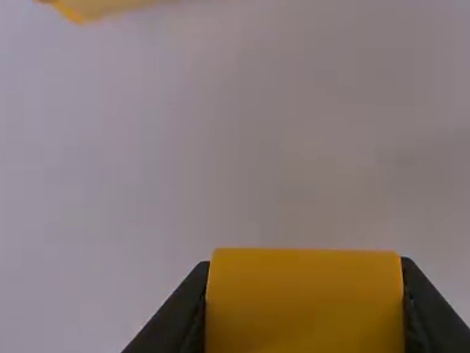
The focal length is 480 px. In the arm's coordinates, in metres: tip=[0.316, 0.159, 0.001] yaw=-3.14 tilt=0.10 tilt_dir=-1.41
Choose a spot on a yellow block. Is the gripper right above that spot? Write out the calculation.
Yellow block: at (303, 325)
Where the gripper would land: (302, 287)
Offset right in the picture ≈ 0.000 m
Offset up in the picture ≈ 0.006 m (as if seen from straight overhead; perspective puts the point's pixel below the landing spot)
Picture right, in the arm's axes = (cos(yaw), sin(yaw)) = (cos(-3.14), sin(-3.14)) = (-1.000, -0.002)
Picture up, in the arm's axes = (-sin(yaw), cos(yaw)) = (0.002, -1.000)
Move = offset right × picture right + offset up × picture up = 0.000 × (-1.000, -0.002) + 0.006 × (0.002, -1.000) = (0.000, -0.006) m
Goal = tip + move = (0.316, 0.159) + (0.000, -0.006) = (0.316, 0.153) m
Length of the move = √(0.000² + (-0.006)²) = 0.006 m
Lined up (within 0.02 m)? 0.006 < 0.02, so yes
